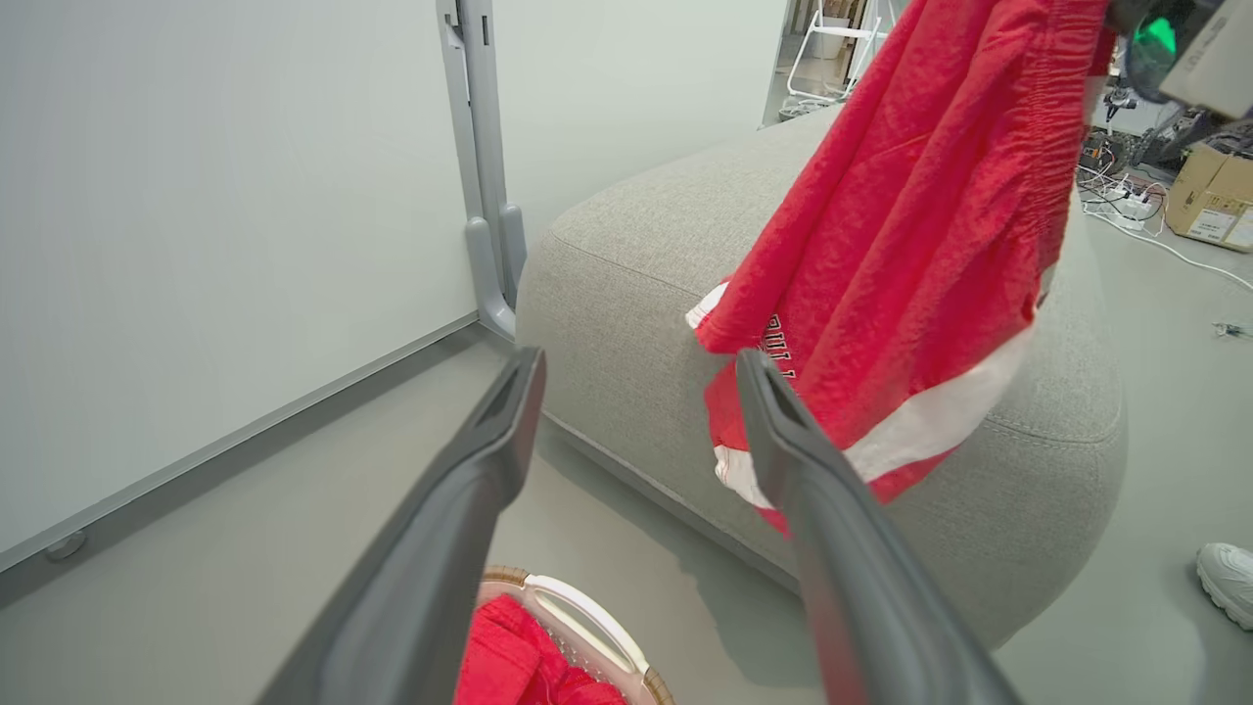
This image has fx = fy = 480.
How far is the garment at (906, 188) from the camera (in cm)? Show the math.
Physical span: about 13.4 cm
Edges: (829, 133), (1046, 289)
Apparent span = sqrt((1046 - 829)^2 + (289 - 133)^2) = 267 px
Depth = focal length * physical span / apparent span = 480 * 13.4 / 267 = 24.1 cm
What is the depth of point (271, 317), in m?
0.57
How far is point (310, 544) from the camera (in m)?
0.56
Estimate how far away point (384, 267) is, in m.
0.66
